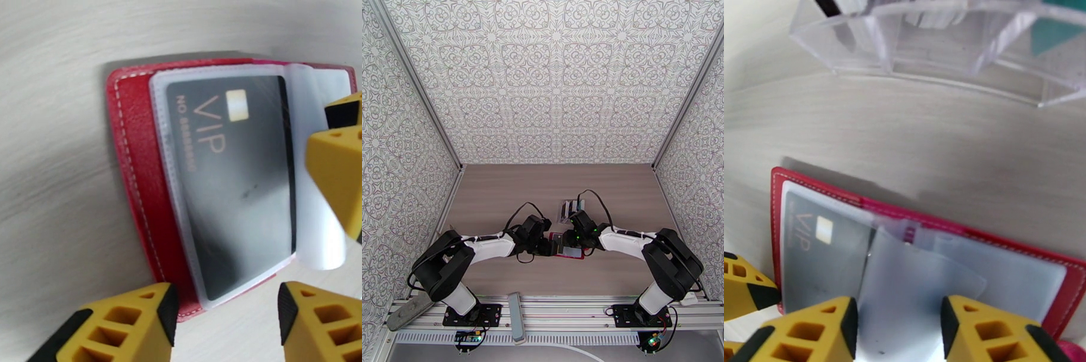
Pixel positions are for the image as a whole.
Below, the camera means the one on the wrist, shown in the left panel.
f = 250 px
how far is the hand from the card holder @ x=134, y=149 at the finger tips
Answer in centimeters. Number only.
6.6
In the camera's picture, would you move the gripper up or down to point at the black card @ x=241, y=190?
up
Along the gripper's axis, how far is the black card @ x=241, y=190 ahead of the jaws? Answer in centimeters. Number only.
2.9
Work out how far left or right the black card @ x=241, y=190 is from the claw. Answer in centimeters.
0.7 right
